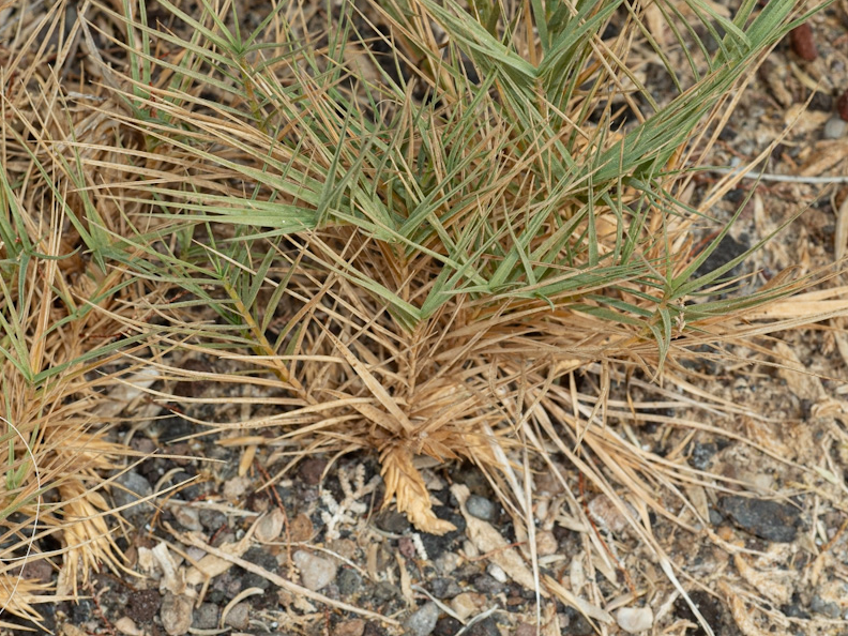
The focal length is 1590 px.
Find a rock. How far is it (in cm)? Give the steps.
Pixel: (761, 517)
Opposite edges: (718, 502), (798, 530)
Apparent size = √((798 - 718)² + (530 - 502)²) = 85 px
Physical size ≈ 2.1 cm
Distance = focal length × physical size / apparent size = 1590 × 2.1 / 85 = 39.3 cm
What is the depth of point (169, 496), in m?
0.392
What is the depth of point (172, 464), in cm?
39.6
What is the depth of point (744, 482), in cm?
40.4
